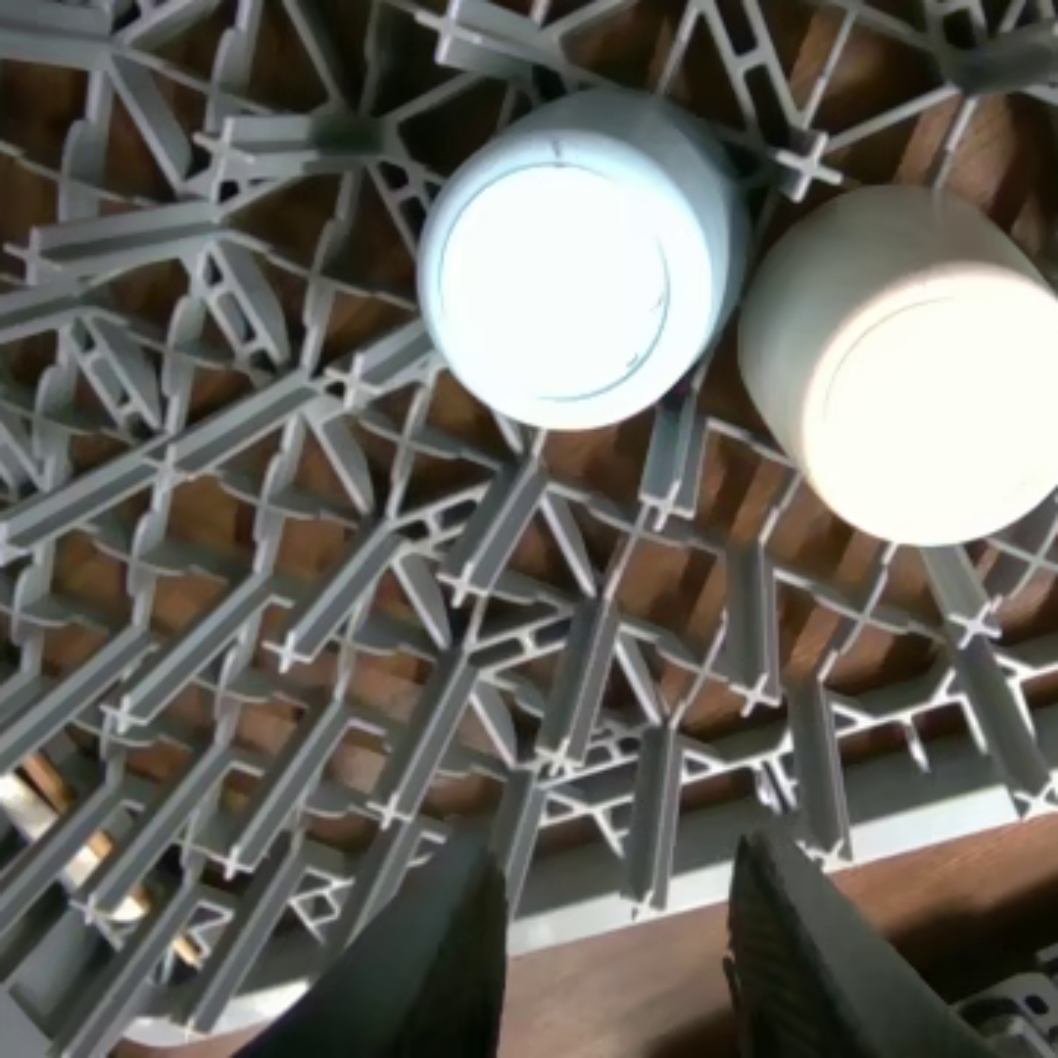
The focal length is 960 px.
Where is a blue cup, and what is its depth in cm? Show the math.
Location: (580, 251)
Opposite edges: (480, 152), (692, 364)
Size in pixels = √((692 - 480)² + (364 - 152)²) = 300 px
Physical size ≈ 5.5 cm
Distance = focal length · physical size / size in pixels = 960 · 5.5 / 300 = 17.6 cm
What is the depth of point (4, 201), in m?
0.288
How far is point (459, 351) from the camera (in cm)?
18.4
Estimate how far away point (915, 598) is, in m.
0.302
